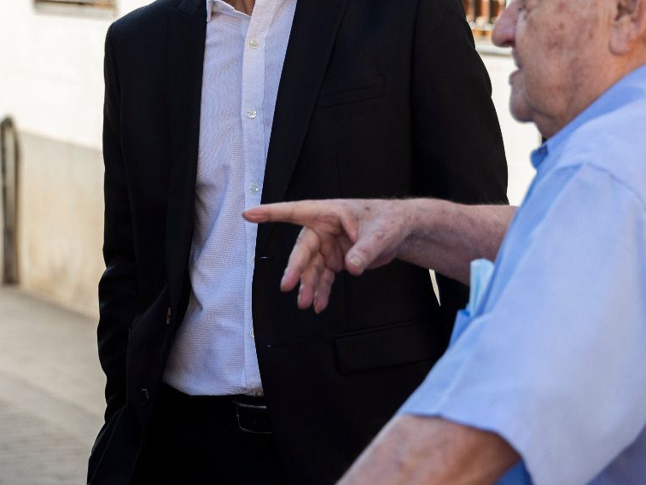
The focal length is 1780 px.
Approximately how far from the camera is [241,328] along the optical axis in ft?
11.0

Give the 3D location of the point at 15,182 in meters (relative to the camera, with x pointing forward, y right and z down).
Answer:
(11.74, -2.04, -0.40)

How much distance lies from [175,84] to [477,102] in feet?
1.99

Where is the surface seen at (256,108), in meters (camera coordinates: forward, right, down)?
(3.43, -0.13, -0.26)

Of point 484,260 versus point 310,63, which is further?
point 310,63

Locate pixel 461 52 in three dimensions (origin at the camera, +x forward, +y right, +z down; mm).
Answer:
(3380, 261, -359)

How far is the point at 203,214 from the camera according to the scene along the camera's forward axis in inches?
136

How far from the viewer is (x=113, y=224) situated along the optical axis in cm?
372

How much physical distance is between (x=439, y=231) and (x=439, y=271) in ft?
0.32

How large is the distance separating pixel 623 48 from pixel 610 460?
18.7 inches

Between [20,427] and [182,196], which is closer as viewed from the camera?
[182,196]

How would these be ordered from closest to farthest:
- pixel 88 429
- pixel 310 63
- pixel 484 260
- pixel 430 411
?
pixel 430 411 → pixel 484 260 → pixel 310 63 → pixel 88 429

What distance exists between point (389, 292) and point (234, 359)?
1.05 feet

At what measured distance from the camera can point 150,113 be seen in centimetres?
354

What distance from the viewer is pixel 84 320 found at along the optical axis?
10644 millimetres

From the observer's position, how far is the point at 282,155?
130 inches

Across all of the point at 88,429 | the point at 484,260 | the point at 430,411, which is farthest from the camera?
the point at 88,429

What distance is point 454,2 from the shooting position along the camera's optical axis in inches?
135

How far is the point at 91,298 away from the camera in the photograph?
1058 centimetres

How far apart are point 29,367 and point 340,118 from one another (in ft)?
21.0

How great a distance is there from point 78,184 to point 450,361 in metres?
8.86

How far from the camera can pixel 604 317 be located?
6.09 ft
